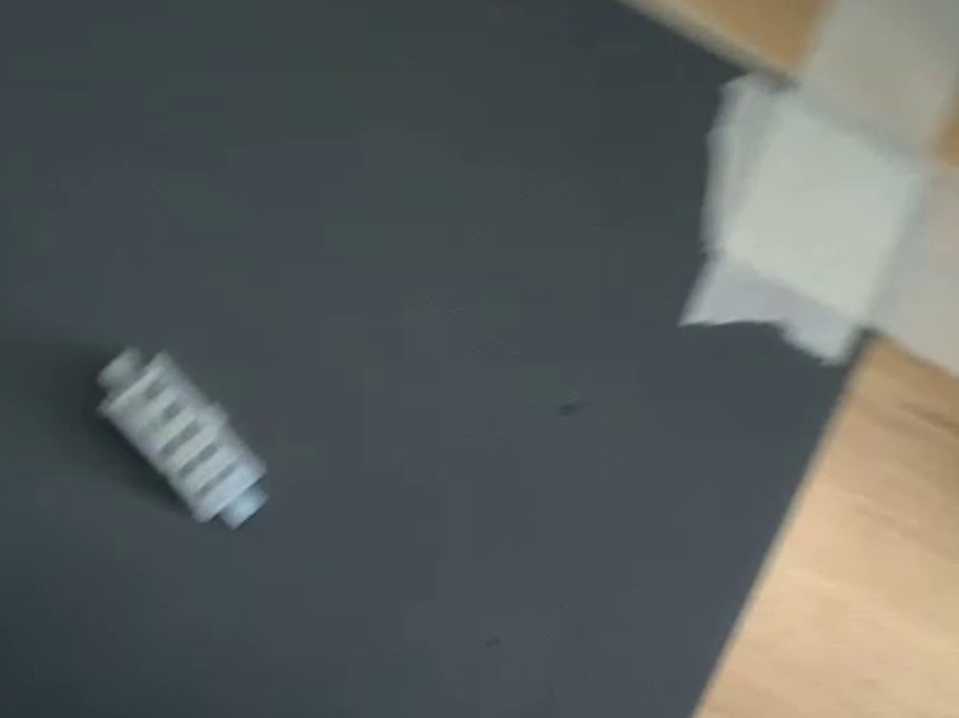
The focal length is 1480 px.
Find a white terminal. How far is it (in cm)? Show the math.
Location: (162, 413)
Edge pixels: (116, 360), (252, 513)
Size in pixels = √((252 − 116)² + (513 − 360)²) = 205 px
Real size ≈ 3.3 cm
Distance = focal length × real size / size in pixels = 1480 × 3.3 / 205 = 23.8 cm
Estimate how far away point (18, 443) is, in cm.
23.9
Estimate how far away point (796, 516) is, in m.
0.271
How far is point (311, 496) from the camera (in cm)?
25.0
